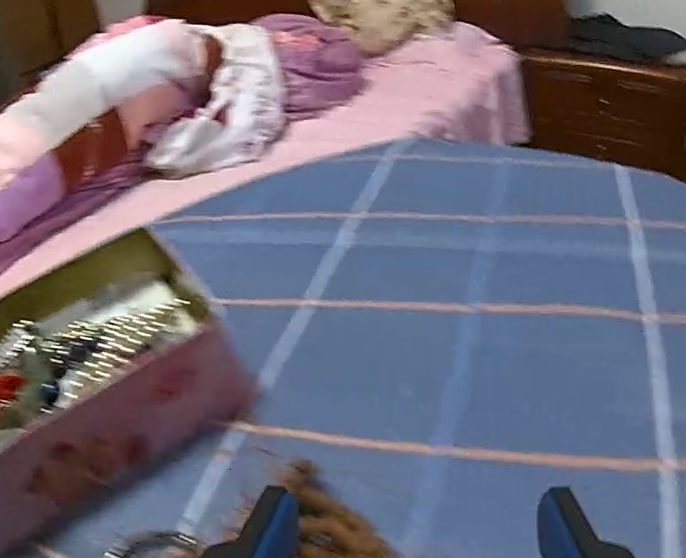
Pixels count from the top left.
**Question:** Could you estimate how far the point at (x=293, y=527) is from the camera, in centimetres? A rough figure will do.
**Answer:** 10 cm

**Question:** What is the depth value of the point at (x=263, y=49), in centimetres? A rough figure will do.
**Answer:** 112 cm

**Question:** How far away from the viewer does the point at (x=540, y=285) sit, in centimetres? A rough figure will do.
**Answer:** 27 cm

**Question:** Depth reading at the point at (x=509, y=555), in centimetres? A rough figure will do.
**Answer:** 15 cm

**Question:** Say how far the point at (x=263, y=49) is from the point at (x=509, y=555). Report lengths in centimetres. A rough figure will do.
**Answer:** 119 cm

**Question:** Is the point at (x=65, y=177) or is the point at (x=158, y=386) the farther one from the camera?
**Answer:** The point at (x=65, y=177)

